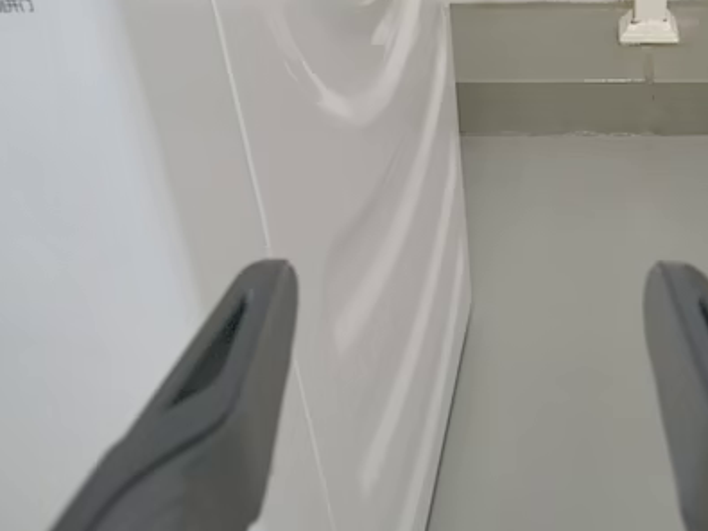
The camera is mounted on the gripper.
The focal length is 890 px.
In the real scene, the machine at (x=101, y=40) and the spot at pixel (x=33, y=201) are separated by 6 cm, point to point.
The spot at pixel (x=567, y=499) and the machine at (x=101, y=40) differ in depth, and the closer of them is the machine at (x=101, y=40).
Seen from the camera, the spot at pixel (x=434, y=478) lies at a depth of 66 cm.
